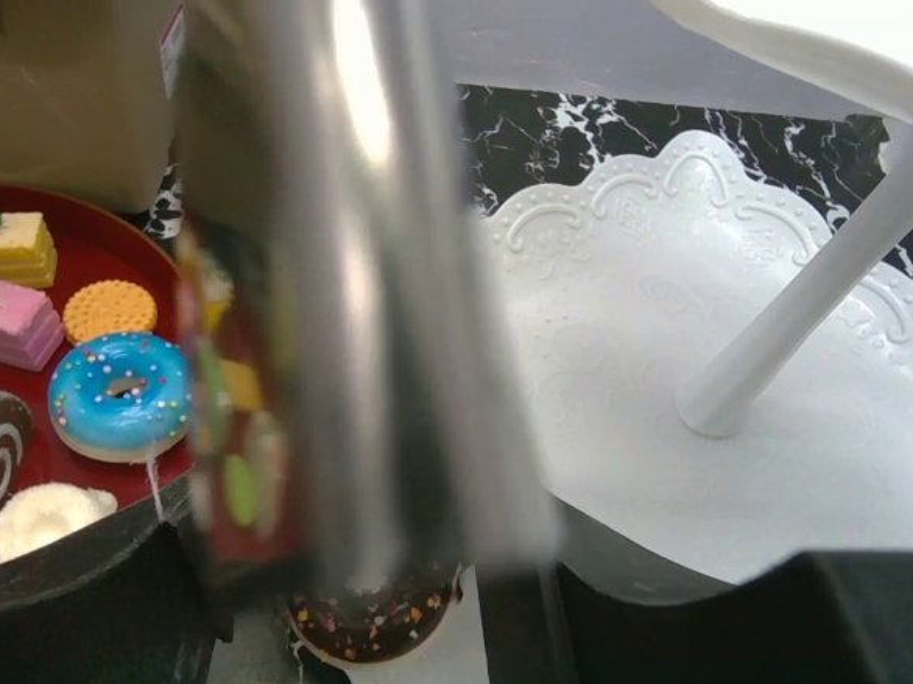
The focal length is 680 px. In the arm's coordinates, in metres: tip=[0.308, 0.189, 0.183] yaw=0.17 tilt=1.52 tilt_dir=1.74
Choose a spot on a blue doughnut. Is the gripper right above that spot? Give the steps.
Blue doughnut: pixel (122, 380)
Where the gripper would land: (343, 644)
Error right in the image ≈ -0.107 m
Error up in the image ≈ 0.116 m
Image right, in the arm's axes = (cos(yaw), sin(yaw)) = (cos(0.17), sin(0.17)) = (0.986, 0.169)
Image up, in the arm's axes = (-sin(yaw), cos(yaw)) = (-0.169, 0.986)
Move = error right * image right + error up * image up = -0.107 * (0.986, 0.169) + 0.116 * (-0.169, 0.986) = (-0.125, 0.096) m
New position = tip + move = (0.308, 0.189) + (-0.125, 0.096) = (0.183, 0.285) m
Length of the move = sqrt((-0.125)^2 + 0.096^2) = 0.158 m
Lined up (within 0.02 m)? 0.158 >= 0.02, so no
